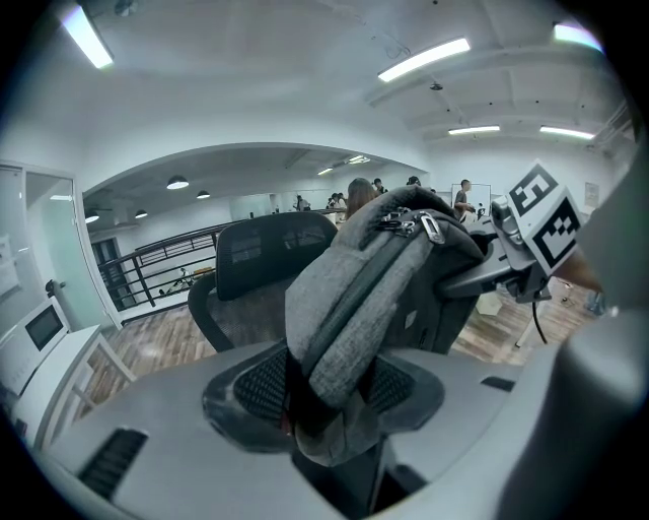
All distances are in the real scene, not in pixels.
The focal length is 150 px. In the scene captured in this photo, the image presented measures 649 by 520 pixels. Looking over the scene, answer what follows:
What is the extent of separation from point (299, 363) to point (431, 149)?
604.3cm

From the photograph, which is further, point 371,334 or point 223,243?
point 223,243

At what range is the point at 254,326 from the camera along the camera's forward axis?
34.6 cm

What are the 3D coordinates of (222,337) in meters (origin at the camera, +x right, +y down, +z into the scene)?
(-0.237, 0.179, 0.297)

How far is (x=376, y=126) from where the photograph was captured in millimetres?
2657

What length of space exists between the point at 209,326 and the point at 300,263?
0.27m

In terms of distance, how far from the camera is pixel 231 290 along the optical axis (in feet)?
0.98

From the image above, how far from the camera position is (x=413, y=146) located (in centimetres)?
337.8

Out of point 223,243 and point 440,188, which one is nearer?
point 223,243

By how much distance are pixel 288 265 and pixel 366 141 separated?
351.6 cm

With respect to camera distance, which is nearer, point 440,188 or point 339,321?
point 339,321

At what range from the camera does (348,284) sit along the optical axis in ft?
0.30

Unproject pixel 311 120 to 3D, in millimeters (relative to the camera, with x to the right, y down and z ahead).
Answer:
(-208, -2365, 2030)

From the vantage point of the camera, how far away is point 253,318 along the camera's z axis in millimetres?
347

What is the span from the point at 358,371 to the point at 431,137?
5.97 m

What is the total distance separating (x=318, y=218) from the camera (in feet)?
1.32

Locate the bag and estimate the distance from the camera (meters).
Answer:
(365, 295), 0.088 meters

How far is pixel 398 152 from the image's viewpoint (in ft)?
10.35
